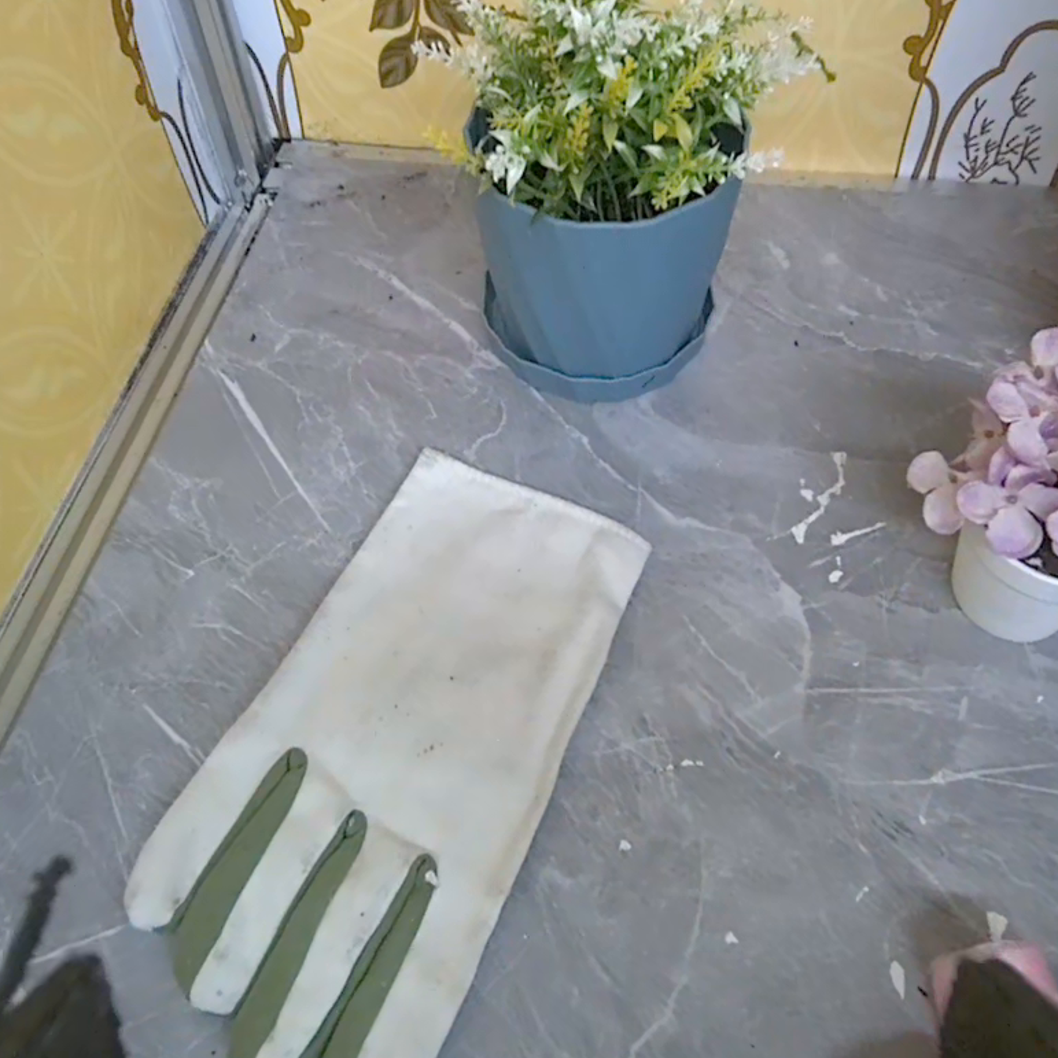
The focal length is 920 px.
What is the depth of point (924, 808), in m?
0.37
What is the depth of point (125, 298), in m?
0.58
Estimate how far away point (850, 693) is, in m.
0.40
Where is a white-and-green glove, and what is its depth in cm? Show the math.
Position in the image: (330, 859)
Opposite edges: (238, 720), (529, 843)
Apparent span = √((529 − 238)² + (843 − 720)²) = 316 px
True span ≈ 13.4 cm
Distance from the camera = focal length × true span / apparent span = 920 × 13.4 / 316 = 39.0 cm
